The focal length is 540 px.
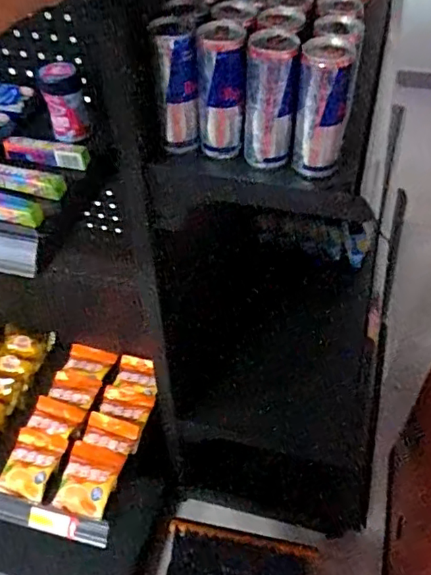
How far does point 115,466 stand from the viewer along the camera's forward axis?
1001 millimetres

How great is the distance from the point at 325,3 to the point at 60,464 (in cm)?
86.8

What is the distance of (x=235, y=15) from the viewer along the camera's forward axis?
627 millimetres

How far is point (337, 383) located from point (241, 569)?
498 mm

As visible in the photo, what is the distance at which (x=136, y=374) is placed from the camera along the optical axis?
3.824 feet

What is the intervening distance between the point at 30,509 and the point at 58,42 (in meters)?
0.780

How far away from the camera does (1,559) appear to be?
1237mm

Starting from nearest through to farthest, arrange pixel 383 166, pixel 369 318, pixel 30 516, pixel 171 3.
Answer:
1. pixel 171 3
2. pixel 30 516
3. pixel 369 318
4. pixel 383 166

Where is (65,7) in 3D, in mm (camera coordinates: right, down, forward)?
(-174, -326, 668)

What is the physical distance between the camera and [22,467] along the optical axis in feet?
3.325

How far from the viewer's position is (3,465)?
102.3 centimetres

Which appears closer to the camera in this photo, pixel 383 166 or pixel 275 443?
pixel 275 443

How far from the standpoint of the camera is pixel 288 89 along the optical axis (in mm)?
578

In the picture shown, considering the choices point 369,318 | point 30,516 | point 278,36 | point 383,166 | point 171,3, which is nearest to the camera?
point 278,36

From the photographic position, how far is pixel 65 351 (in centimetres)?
123.0

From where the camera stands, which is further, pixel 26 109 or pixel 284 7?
pixel 26 109

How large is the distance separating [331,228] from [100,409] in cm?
69.4

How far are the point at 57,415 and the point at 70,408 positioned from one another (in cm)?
2.9

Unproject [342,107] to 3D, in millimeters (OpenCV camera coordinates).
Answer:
(133, -186, 577)

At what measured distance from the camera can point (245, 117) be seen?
62.2 cm

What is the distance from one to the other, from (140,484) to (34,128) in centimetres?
99.1

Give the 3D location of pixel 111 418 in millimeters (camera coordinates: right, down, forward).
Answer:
(-207, 263, 1071)

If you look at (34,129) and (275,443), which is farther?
(275,443)
